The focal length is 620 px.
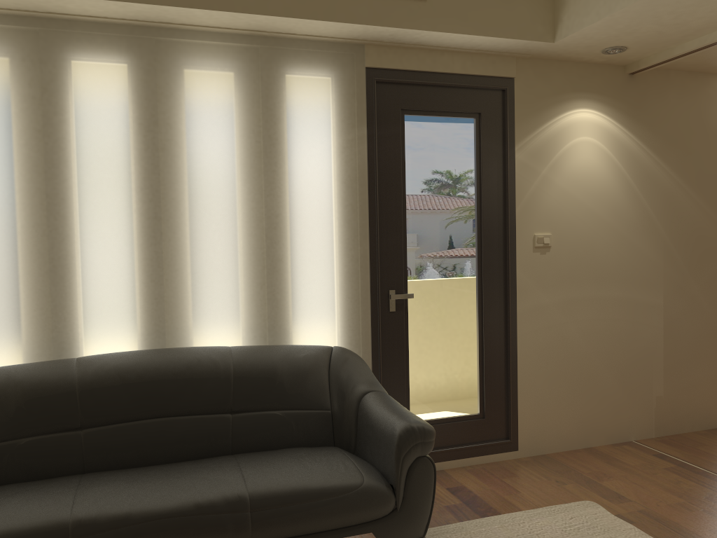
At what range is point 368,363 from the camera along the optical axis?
12.1 ft

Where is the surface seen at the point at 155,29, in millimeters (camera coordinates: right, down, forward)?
(-1066, -1253, 3254)

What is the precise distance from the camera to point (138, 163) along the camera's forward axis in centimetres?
325

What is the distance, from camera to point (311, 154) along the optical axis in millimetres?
3543

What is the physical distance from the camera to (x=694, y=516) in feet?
10.4

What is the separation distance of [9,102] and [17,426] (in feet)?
5.11

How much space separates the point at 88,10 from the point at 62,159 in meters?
0.74

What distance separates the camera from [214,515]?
2406 mm

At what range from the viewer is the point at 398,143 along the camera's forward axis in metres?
3.76

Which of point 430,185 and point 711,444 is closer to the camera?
point 430,185

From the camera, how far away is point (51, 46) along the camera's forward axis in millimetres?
3103

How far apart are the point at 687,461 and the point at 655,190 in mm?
1825

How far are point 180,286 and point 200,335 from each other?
0.29 meters

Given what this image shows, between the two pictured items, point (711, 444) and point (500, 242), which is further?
point (711, 444)

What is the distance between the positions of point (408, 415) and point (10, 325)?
6.61ft

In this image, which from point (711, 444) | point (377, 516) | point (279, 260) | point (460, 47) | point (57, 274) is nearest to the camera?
point (377, 516)

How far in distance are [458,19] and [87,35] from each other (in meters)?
1.98

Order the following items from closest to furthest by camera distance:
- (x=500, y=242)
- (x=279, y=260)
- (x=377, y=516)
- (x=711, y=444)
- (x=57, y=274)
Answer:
(x=377, y=516) < (x=57, y=274) < (x=279, y=260) < (x=500, y=242) < (x=711, y=444)

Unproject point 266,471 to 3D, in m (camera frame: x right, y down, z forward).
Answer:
(-0.39, 0.87, 2.65)

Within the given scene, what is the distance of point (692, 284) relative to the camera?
449 cm

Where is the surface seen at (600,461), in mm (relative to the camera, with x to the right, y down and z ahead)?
(1555, 1235, 3990)

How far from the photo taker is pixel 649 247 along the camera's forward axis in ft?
14.3

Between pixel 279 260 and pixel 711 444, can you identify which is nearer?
pixel 279 260
